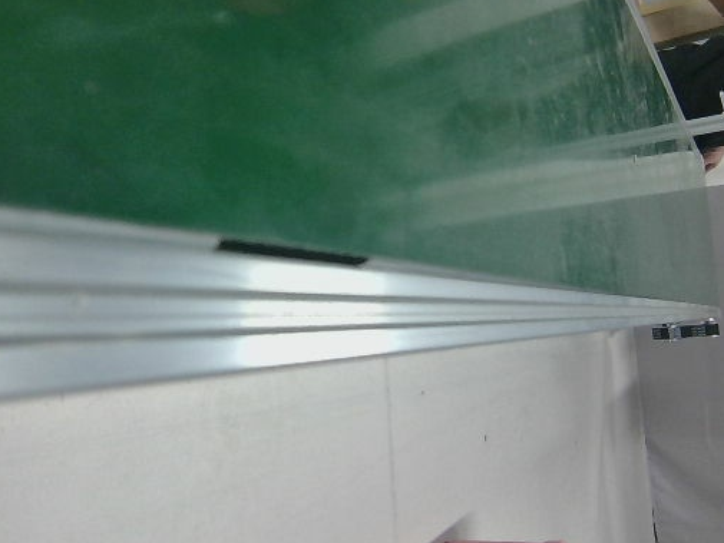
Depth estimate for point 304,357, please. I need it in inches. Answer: 4.9 in
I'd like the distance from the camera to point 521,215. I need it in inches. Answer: 9.1 in
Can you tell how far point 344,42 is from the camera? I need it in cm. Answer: 13.4 cm
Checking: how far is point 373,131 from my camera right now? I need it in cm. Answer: 14.2 cm
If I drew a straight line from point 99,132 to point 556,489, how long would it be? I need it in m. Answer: 0.931 m
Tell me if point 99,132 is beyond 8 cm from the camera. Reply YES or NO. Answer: YES
